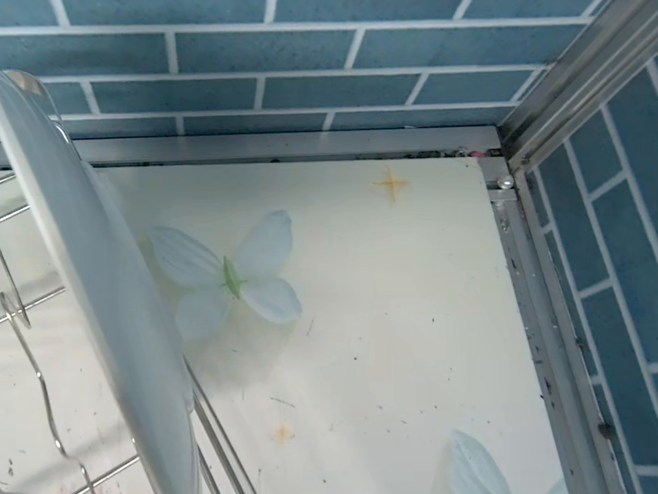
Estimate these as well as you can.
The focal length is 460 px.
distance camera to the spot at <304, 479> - 29 cm
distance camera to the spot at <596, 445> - 40 cm
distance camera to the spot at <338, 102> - 39 cm
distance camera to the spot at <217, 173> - 35 cm
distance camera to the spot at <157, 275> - 31 cm
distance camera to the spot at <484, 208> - 40 cm
